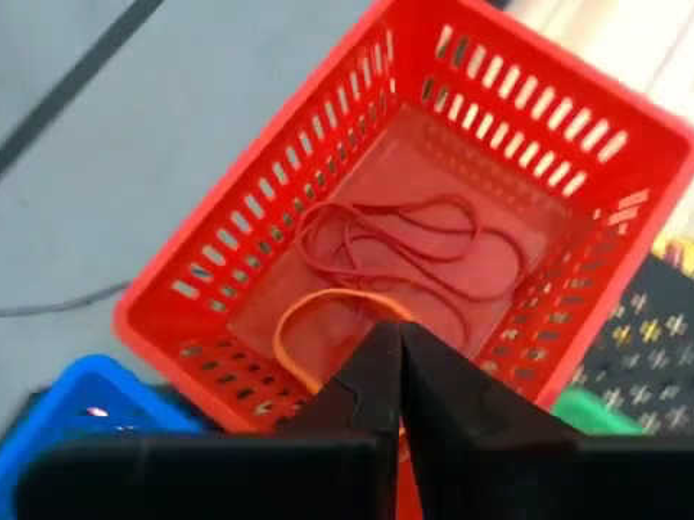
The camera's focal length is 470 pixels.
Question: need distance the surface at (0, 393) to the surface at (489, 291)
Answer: 13.4 inches

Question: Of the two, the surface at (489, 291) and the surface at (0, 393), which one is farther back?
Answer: The surface at (0, 393)

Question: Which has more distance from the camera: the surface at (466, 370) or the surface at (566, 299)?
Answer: The surface at (566, 299)

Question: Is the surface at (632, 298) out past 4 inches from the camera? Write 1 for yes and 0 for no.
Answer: 1

